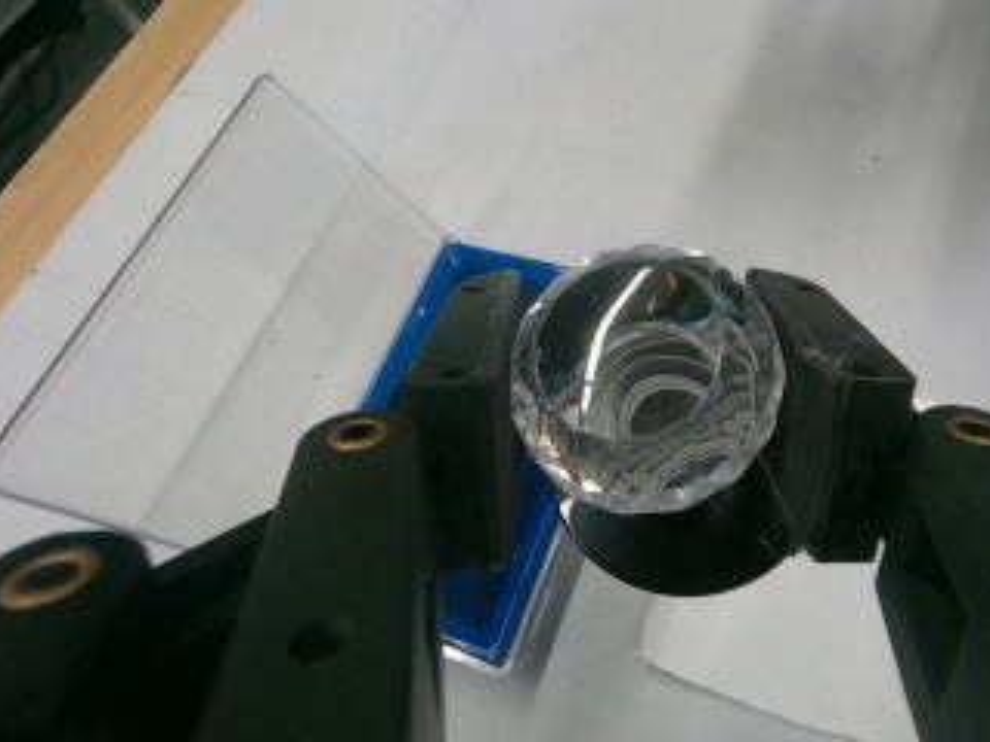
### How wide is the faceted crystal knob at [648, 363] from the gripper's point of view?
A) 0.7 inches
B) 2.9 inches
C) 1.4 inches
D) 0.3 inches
C) 1.4 inches

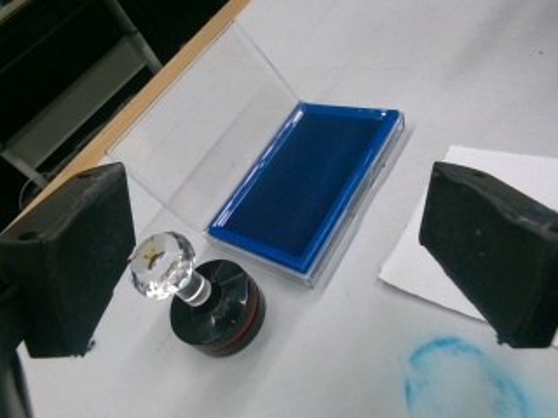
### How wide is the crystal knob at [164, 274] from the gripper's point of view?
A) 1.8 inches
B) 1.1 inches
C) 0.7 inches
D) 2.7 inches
B) 1.1 inches

